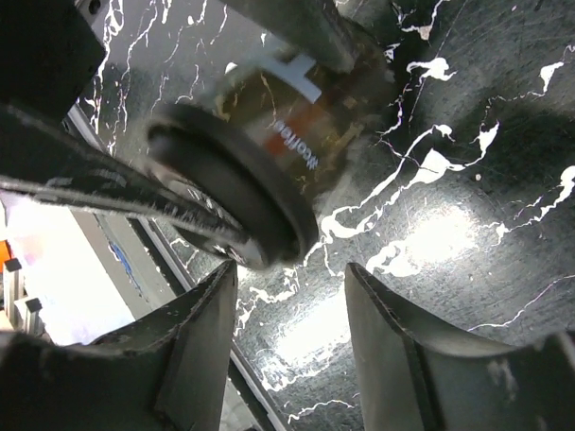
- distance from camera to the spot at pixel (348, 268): 13.7 cm
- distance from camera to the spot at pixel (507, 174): 17.0 cm
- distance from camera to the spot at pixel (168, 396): 6.7 cm
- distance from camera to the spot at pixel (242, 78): 14.1 cm
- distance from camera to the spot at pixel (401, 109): 19.5 cm
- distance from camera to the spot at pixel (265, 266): 14.1 cm
